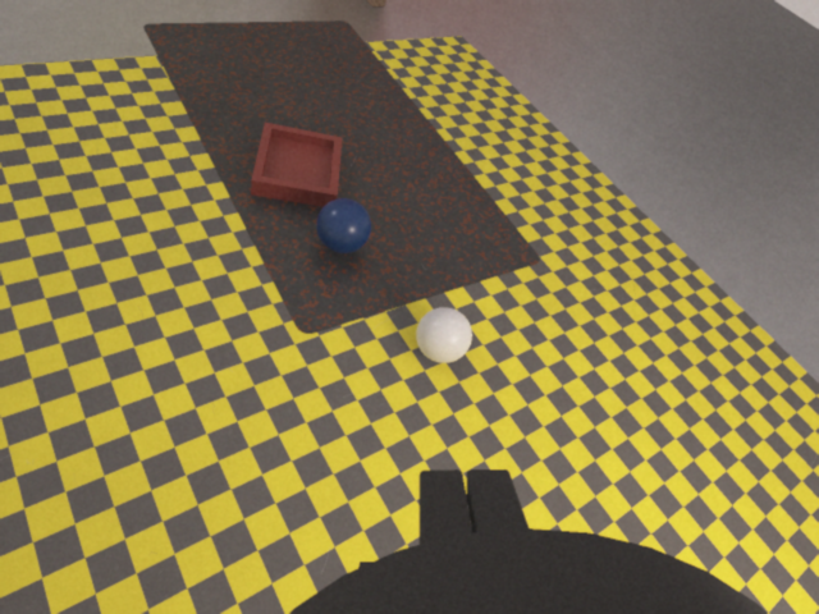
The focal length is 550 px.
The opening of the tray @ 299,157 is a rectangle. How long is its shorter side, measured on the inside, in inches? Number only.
2.2
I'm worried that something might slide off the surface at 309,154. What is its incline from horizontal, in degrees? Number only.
0
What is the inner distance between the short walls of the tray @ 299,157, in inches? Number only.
2.6
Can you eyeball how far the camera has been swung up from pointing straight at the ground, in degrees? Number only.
40
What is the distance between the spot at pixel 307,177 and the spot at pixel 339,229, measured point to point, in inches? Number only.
3.7
